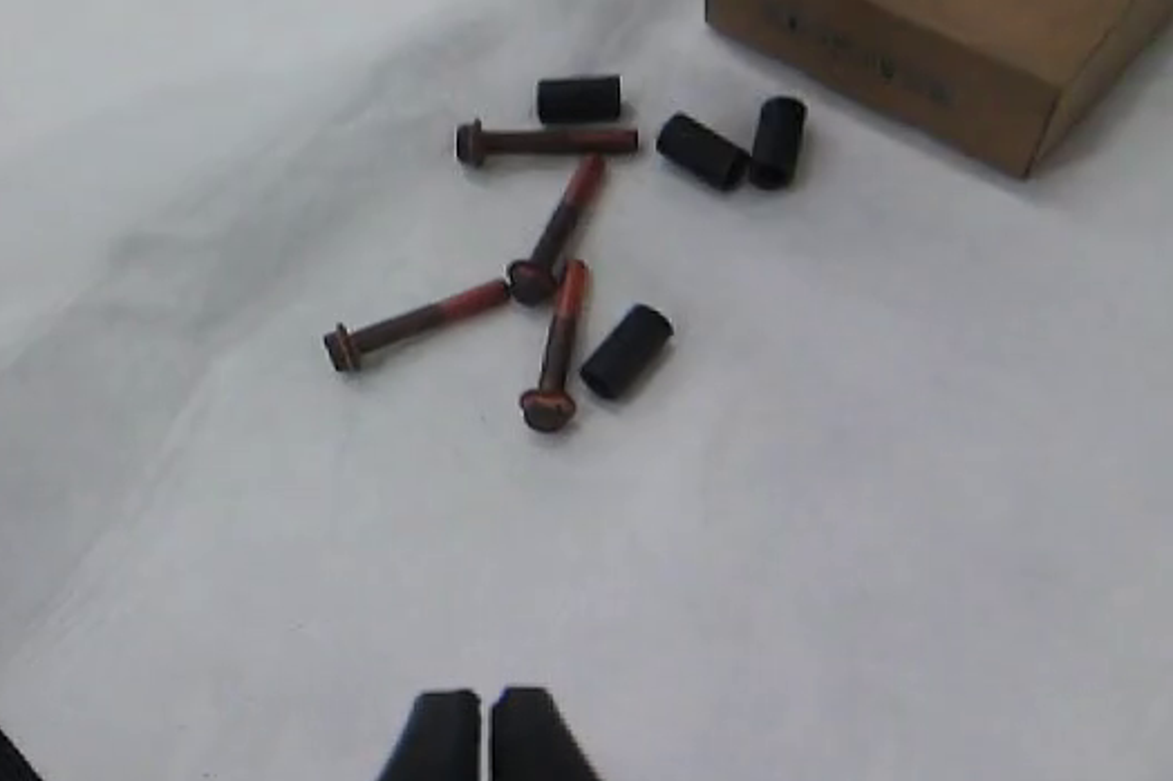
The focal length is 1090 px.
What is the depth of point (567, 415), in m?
0.347
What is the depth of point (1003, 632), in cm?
30.6
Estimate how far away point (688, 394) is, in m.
0.348
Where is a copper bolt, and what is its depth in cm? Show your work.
Location: (475, 142)
Opposite edges: (458, 142), (634, 152)
Apparent size = √((634 - 458)² + (152 - 142)²) = 176 px
True size ≈ 6.3 cm
Distance = focal length · true size / apparent size = 1090 · 6.3 / 176 = 39.0 cm
